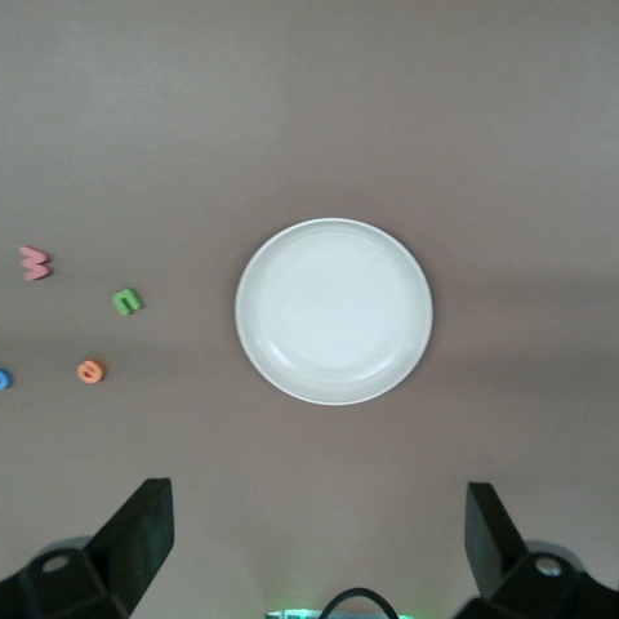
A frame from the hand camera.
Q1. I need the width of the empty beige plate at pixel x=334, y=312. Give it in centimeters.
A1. 20.1cm

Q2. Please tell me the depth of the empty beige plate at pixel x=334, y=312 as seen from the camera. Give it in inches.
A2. 20.8in

